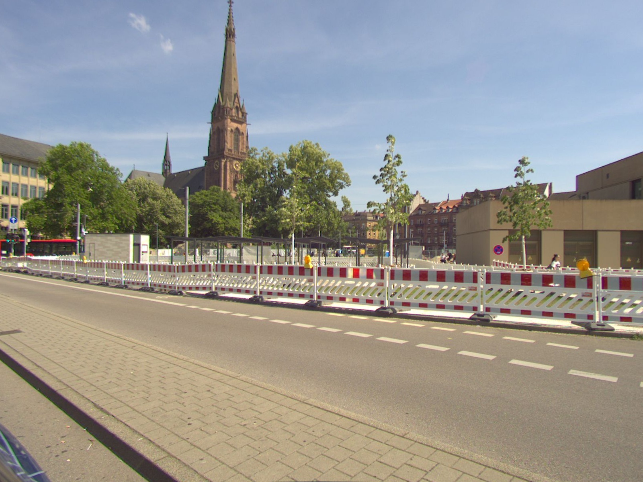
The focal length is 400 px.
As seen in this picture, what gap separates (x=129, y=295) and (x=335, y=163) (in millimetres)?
55110

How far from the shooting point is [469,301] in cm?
1471

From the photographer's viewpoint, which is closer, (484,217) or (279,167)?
(484,217)

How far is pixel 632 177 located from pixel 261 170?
180ft

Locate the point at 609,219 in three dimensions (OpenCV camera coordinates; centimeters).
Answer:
(1614, -119, 2247)

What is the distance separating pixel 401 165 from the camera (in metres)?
14.9

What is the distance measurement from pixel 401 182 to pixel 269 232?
190 feet

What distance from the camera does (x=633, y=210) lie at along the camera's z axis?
22.4 m

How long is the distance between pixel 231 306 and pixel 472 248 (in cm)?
2025

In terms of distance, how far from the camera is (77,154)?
7004cm

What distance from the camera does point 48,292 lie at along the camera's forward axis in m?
15.3

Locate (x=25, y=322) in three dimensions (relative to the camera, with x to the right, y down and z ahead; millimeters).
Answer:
(-5565, 1494, 7550)

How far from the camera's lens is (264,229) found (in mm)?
72138

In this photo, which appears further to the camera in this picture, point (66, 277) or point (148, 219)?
point (148, 219)

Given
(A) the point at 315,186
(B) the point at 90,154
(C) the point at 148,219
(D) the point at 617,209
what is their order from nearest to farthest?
(D) the point at 617,209, (A) the point at 315,186, (B) the point at 90,154, (C) the point at 148,219

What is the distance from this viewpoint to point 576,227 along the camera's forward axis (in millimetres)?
22724

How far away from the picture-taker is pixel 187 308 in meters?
11.0

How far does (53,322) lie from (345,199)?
212 ft

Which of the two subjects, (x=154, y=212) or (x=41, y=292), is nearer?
(x=41, y=292)

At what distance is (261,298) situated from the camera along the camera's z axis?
14511 mm

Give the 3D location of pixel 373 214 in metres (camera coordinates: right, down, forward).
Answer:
(2.02, -1.00, 15.75)

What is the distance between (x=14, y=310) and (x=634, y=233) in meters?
28.2

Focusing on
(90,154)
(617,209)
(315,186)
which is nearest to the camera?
(617,209)
